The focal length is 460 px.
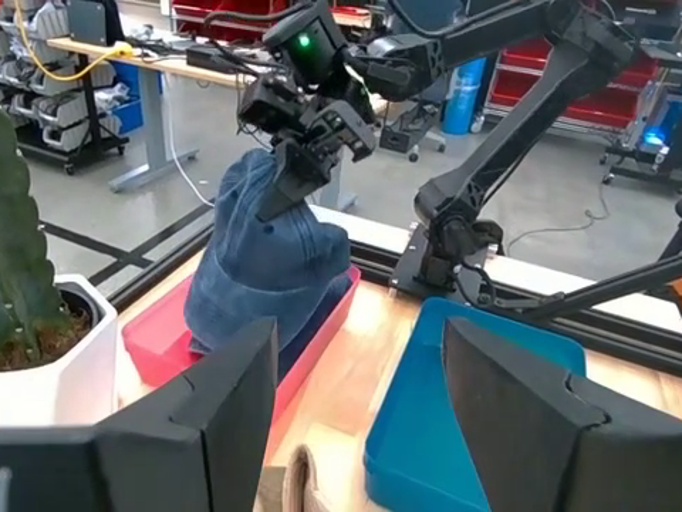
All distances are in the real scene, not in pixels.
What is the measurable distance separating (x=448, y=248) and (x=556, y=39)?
27.6cm

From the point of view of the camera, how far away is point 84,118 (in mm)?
2906

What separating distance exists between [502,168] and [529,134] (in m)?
0.051

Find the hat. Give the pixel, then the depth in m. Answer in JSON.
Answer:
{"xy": [267, 263], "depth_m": 0.446}

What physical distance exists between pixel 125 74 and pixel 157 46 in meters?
1.114

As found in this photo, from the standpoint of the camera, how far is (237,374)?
7.4cm

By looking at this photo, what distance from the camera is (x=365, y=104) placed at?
0.519 metres

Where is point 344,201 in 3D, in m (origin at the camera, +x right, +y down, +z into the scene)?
(0.018, -0.335, 2.834)

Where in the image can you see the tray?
[154,342]

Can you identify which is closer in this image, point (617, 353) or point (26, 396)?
point (26, 396)

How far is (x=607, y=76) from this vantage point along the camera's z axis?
1.772ft

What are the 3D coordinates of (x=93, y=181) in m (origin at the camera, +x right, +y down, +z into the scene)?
(-1.590, -0.478, 2.866)

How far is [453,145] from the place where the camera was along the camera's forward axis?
13.419ft

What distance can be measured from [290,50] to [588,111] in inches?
191.49

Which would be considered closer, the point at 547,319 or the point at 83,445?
the point at 83,445

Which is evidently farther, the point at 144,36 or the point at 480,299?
the point at 144,36

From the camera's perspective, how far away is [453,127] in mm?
4345

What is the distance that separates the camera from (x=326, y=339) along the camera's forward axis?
566 millimetres

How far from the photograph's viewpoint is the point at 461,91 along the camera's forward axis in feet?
13.724
